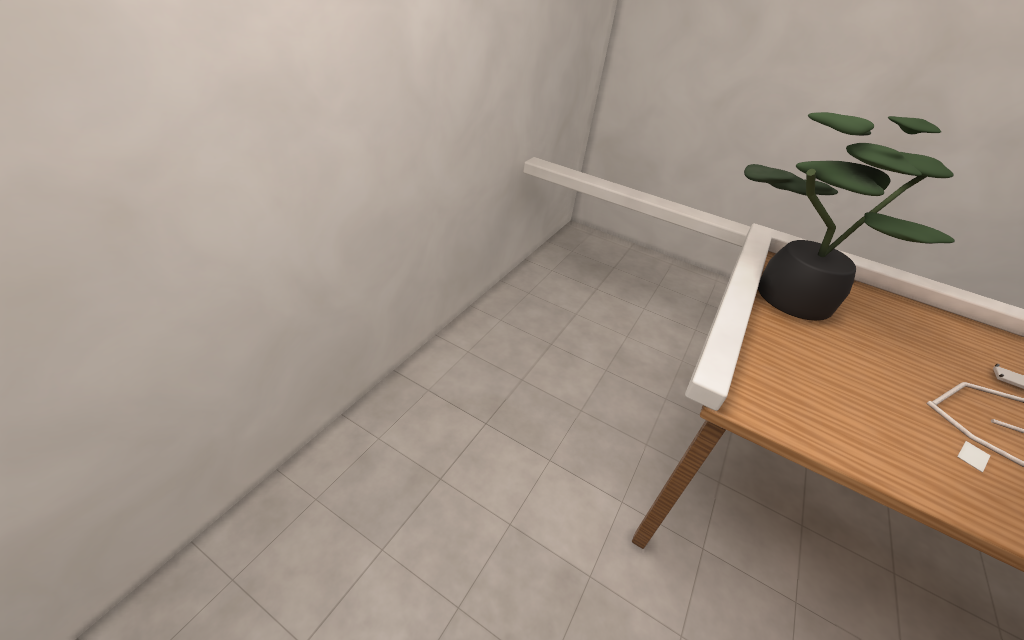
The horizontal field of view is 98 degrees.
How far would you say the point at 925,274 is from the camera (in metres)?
2.37

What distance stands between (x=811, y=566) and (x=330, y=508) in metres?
1.66

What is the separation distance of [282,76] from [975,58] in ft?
8.90

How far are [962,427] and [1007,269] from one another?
1.84 meters

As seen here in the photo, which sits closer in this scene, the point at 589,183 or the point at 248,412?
the point at 248,412

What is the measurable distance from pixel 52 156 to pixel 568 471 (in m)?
1.62

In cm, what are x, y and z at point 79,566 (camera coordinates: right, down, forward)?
(-106.8, 60.9, 109.8)

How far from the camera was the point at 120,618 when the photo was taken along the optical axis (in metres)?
1.21

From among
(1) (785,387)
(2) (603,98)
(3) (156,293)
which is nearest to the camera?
(3) (156,293)

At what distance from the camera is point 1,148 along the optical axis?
70.3 centimetres

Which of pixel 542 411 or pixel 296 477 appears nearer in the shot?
pixel 296 477

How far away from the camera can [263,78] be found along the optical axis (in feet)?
3.29

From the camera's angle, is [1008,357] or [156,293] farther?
[1008,357]

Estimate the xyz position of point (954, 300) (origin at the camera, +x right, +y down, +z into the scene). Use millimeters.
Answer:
(1444, -64, 1451)

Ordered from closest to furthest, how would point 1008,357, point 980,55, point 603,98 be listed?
1. point 1008,357
2. point 980,55
3. point 603,98

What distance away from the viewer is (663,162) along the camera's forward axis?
276.6cm

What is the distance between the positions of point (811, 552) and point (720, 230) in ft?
4.07

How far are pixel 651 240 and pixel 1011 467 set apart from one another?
2.25 m

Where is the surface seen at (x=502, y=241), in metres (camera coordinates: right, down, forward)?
(-0.052, -0.431, 2.440)

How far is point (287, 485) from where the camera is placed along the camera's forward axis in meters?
1.55

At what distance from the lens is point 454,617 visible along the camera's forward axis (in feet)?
4.27

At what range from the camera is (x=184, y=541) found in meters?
1.36

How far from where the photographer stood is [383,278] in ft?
5.48
